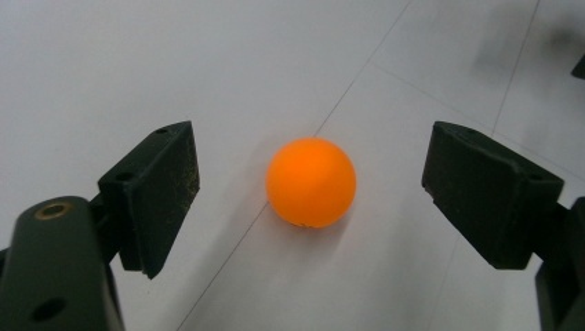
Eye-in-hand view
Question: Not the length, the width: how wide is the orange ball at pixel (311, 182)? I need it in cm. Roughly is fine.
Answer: 4

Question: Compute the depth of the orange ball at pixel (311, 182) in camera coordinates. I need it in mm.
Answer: 118

